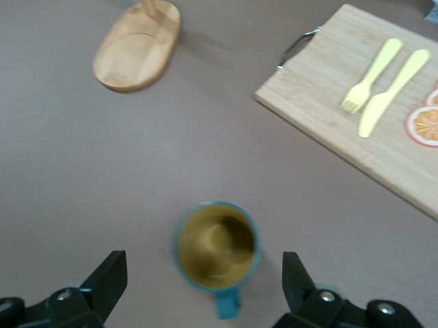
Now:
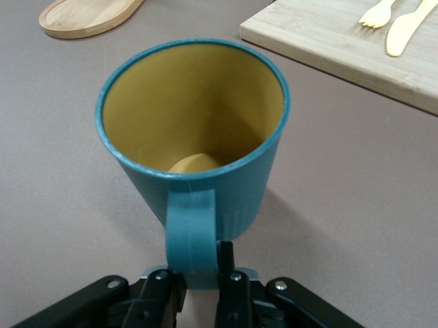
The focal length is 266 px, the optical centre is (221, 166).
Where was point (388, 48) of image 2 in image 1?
[359, 132]
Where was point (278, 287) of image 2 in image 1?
on the gripper
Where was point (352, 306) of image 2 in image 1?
hidden
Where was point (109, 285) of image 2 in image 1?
on the gripper
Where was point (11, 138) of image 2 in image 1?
[105, 188]
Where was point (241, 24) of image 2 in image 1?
[256, 92]
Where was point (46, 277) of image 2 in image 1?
[152, 284]
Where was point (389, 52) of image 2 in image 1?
[359, 134]
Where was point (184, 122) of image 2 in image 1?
[224, 214]
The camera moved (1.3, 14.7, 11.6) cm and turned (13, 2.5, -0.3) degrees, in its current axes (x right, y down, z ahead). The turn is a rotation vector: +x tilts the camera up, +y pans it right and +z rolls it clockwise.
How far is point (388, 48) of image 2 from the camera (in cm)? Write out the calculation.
Match in image 1: (359, 132)
Lens distortion: small
With the camera's turn undone = (359, 132) rotated by (-13, -2.5, 0.3) degrees = (344, 193)
Shift in y = 193 − 48 = 145 px
Pixels from centre = 193 − 166 = 27 px
Depth = (focal length × move down − pixels from centre × move ahead) / shift = (266 × 14.7 − 27 × 11.6) / 145 = (3910.2 − 313.2) / 145 = 3597 / 145 = 24.8 cm
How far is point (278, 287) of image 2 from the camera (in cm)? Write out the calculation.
Match in image 1: it moves with the camera, so can't triangulate
Depth by eye ≈ 10.8 cm
